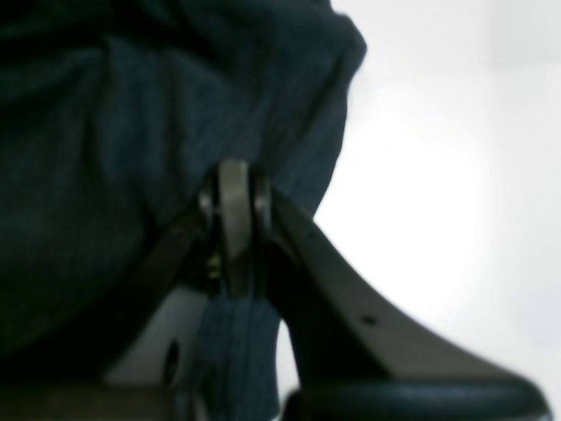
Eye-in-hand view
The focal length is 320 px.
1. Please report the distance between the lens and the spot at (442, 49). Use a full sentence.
Seen from the camera, the spot at (442, 49) lies at a depth of 21 cm.
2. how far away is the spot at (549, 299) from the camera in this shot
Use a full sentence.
The spot at (549, 299) lies at roughly 21 cm from the camera.
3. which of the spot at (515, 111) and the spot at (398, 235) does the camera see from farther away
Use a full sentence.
Checking the spot at (515, 111) against the spot at (398, 235), the farther from the camera turns out to be the spot at (515, 111).
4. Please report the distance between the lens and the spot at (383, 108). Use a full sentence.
As far as I can tell, the spot at (383, 108) is 19 cm from the camera.
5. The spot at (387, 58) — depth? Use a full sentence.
The camera is separated from the spot at (387, 58) by 20 cm.
